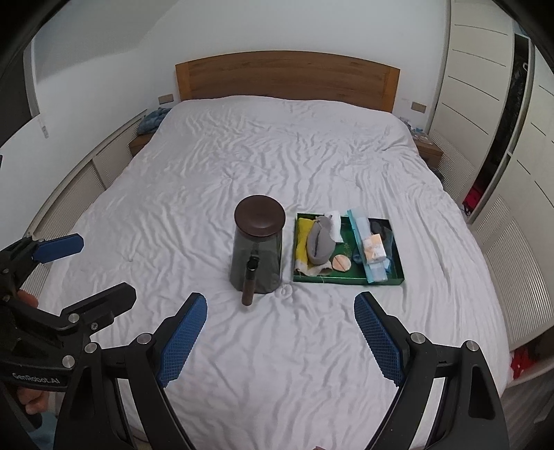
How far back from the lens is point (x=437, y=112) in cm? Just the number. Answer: 138.3
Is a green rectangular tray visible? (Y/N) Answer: Y
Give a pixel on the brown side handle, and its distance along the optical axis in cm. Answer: (x=249, y=288), 43.1 cm
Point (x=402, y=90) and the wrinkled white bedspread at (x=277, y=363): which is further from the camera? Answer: point (x=402, y=90)
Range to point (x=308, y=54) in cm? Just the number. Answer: 121.7
